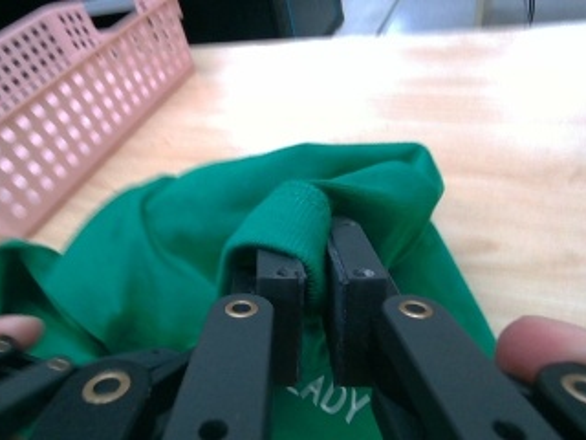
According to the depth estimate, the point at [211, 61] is 462 mm from the camera.
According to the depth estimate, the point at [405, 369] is 62 mm from the camera.
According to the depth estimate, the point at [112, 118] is 352 mm from the camera.
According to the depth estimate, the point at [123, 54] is 350 mm from the camera.
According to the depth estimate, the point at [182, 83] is 433 mm from the camera.
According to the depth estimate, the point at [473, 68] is 327 mm from the camera.
